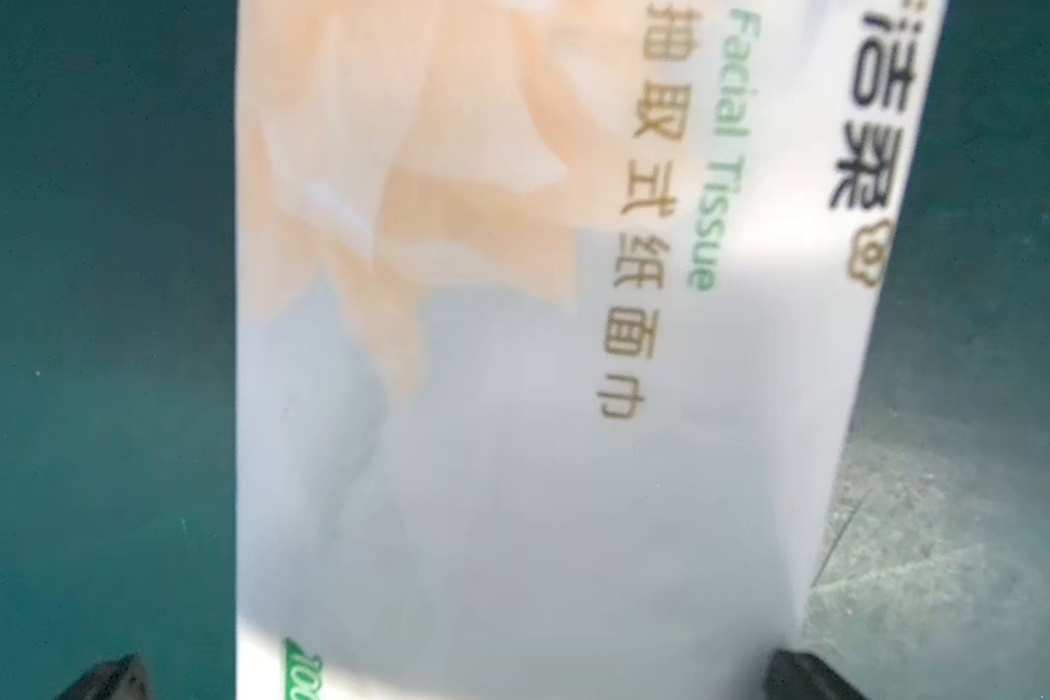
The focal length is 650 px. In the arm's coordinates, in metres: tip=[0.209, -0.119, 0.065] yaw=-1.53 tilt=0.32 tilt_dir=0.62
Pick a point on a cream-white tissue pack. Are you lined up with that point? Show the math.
Cream-white tissue pack: at (576, 143)
Going straight down, the gripper lands at: (457, 648)
Offset right in the picture ≈ 0.016 m
Offset up in the picture ≈ 0.068 m
Picture right, in the arm's axes = (cos(yaw), sin(yaw)) = (cos(-1.53), sin(-1.53)) = (0.041, -0.999)
Picture up, in the arm's axes = (-sin(yaw), cos(yaw)) = (0.999, 0.041)
Move = offset right × picture right + offset up × picture up = 0.016 × (0.041, -0.999) + 0.068 × (0.999, 0.041) = (0.069, -0.013) m
New position = tip + move = (0.209, -0.119) + (0.069, -0.013) = (0.278, -0.132) m
Distance to move = √(0.069² + (-0.013)²) = 0.070 m
Lined up (within 0.02 m)? 0.070 ≥ 0.02, so no
